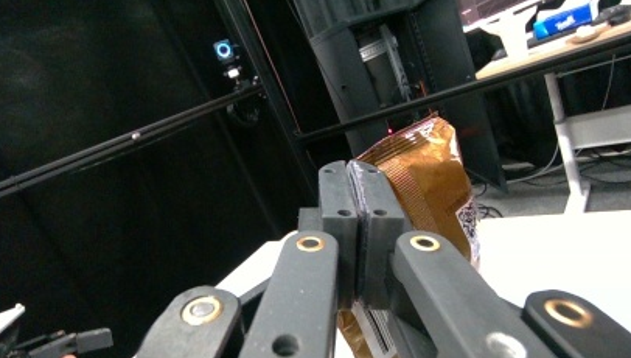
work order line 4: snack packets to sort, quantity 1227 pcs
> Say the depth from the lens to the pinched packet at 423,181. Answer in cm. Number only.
11.7
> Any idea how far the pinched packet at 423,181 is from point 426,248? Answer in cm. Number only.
5.0
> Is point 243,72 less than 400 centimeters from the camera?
yes
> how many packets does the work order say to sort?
it says 1227 pcs.
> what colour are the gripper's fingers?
they're dark grey.
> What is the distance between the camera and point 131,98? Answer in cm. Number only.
126.9
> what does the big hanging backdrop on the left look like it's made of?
it looks like black fabric.
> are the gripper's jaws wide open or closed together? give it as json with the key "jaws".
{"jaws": "closed together"}
